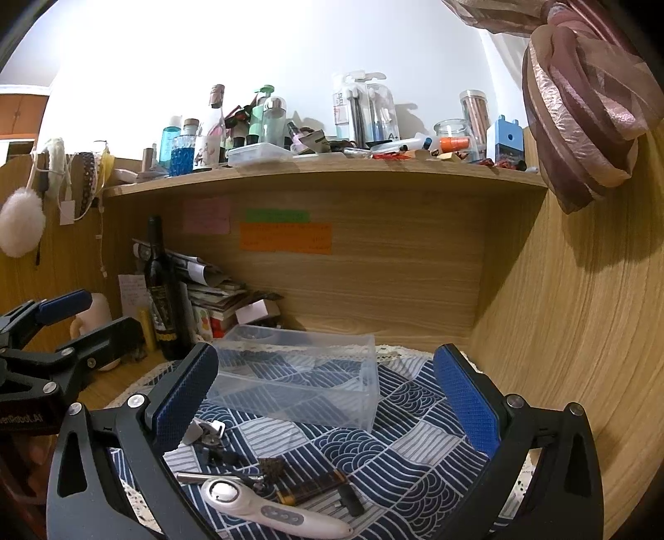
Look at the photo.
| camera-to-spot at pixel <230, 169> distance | 29.0 cm. |
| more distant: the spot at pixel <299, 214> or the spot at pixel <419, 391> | The spot at pixel <299, 214>. |
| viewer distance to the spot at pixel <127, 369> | 37.1 cm. |
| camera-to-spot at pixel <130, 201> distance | 44.3 cm. |
